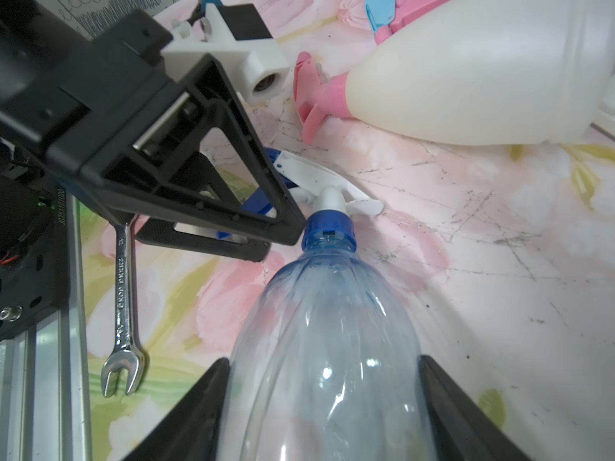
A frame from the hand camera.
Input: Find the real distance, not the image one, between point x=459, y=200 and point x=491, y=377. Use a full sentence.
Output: Point x=459, y=200 and point x=491, y=377 sit about 9.6 centimetres from each other.
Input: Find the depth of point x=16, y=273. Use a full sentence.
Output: The distance between the camera and point x=16, y=273 comes out to 23.8 centimetres.
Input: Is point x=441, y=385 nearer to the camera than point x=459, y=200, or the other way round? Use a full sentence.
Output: From the camera's viewpoint, the closer of point x=459, y=200 and point x=441, y=385 is point x=441, y=385.
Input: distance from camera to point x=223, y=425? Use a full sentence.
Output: The depth at point x=223, y=425 is 8.4 centimetres.
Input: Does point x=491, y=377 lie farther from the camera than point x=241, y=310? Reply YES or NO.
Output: NO
